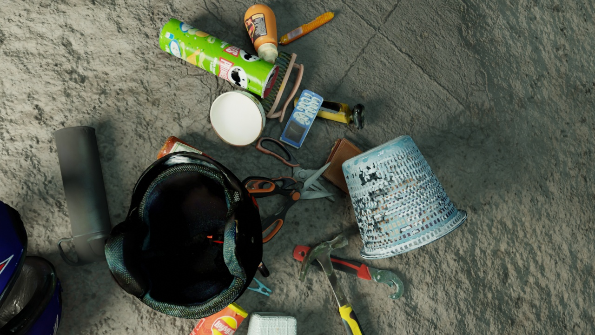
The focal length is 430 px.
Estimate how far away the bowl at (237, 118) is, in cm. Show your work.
Edges: (209, 117), (265, 117)
True size across the view ≈ 11.4 cm
Apparent size = 265 - 209 = 56 px
Depth = focal length × true size / apparent size = 430 × 11.4 / 56 = 87.5 cm
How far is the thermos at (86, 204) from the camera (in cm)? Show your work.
Edges: (80, 126), (84, 265)
True size across the view ≈ 24.9 cm
Apparent size = √((84 - 80)² + (265 - 126)²) = 139 px
Depth = focal length × true size / apparent size = 430 × 24.9 / 139 = 77.0 cm
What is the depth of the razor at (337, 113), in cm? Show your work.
Edges: (321, 105), (364, 119)
True size across the view ≈ 10.0 cm
Apparent size = √((364 - 321)² + (119 - 105)²) = 45 px
Depth = focal length × true size / apparent size = 430 × 10.0 / 45 = 95.6 cm
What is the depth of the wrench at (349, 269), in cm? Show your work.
Edges: (295, 246), (404, 290)
True size across the view ≈ 25.5 cm
Apparent size = √((404 - 295)² + (290 - 246)²) = 118 px
Depth = focal length × true size / apparent size = 430 × 25.5 / 118 = 92.9 cm
